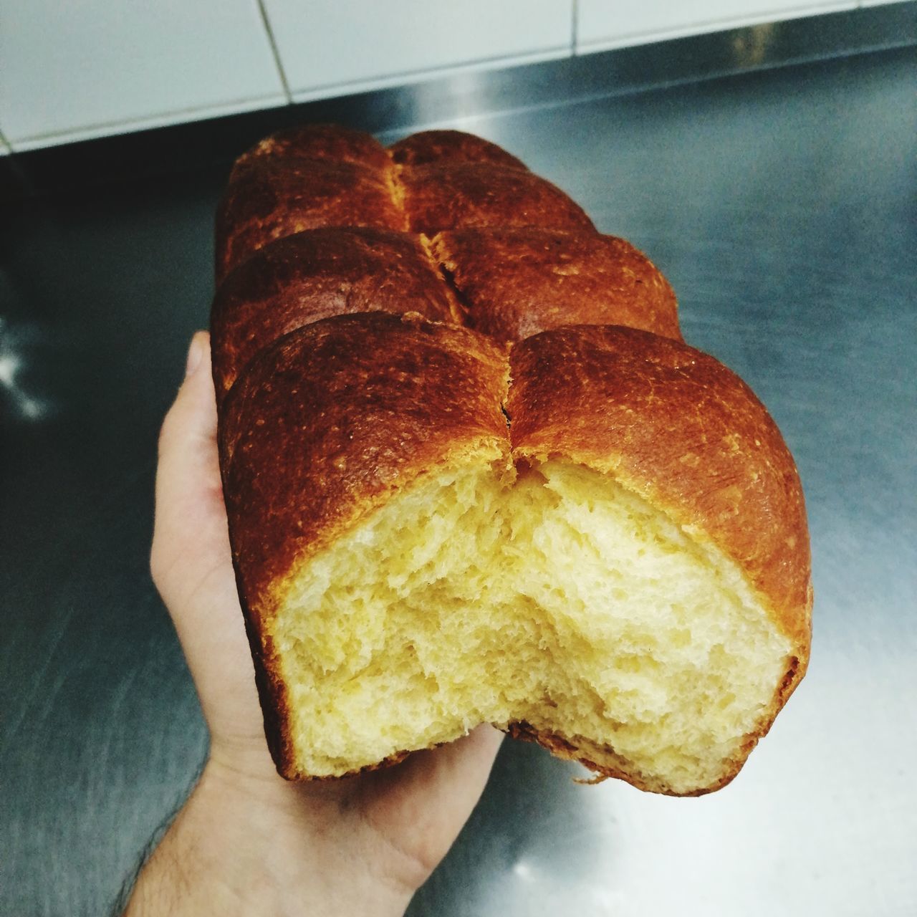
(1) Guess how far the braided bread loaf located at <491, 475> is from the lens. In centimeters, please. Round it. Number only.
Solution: 28
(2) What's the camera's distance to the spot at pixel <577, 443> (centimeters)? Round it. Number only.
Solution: 27
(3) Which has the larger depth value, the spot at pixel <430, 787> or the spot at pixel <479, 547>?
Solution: spot at pixel <430, 787>
